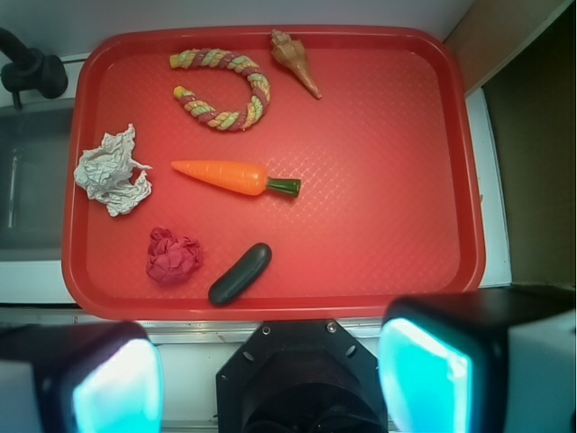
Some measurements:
Input: In a NumPy image array indexed as img[row, col] with row 0 at the top, is the row index of the shell smaller than that of the dark green pickle?
Output: Yes.
Input: To set a sponge in the same half of the image as the dark red paper ball, should the robot put it in the right or left half?
Output: Left.
Input: With y pointing up, when moving the mouse from the orange carrot to the dark green pickle, is the vertical offset positive or negative?
Output: Negative.
